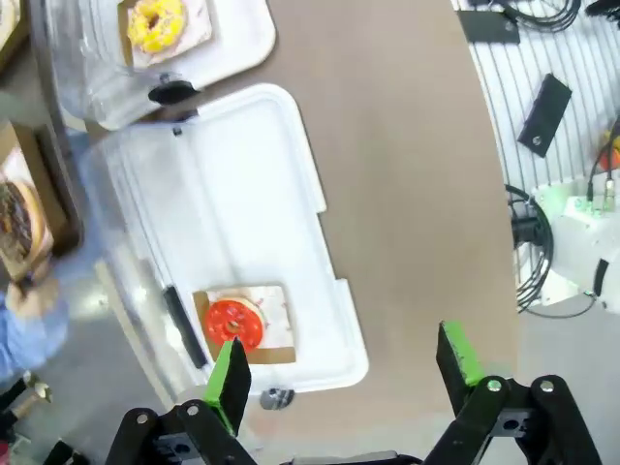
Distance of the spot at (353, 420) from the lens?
around 22.5 in

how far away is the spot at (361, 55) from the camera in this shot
around 16.0 in

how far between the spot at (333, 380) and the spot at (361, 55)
around 18.7 in

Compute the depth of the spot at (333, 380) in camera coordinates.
around 20.6 in

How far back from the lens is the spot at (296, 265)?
around 19.5 in

